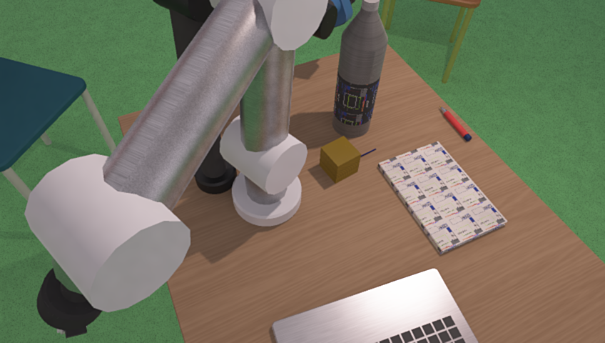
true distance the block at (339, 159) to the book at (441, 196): 22 cm
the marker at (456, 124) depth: 95 cm
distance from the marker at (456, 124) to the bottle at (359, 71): 31 cm
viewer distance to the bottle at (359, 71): 79 cm
